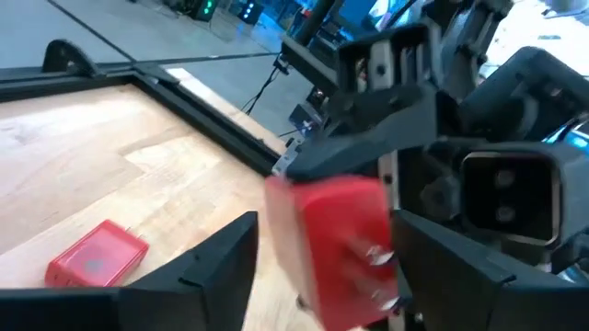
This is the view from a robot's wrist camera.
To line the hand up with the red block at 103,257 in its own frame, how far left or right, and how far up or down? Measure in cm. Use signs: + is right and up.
[-16.3, -9.0]
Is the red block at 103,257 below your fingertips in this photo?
yes
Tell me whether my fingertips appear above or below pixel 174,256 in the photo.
above
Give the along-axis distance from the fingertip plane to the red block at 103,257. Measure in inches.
3.9
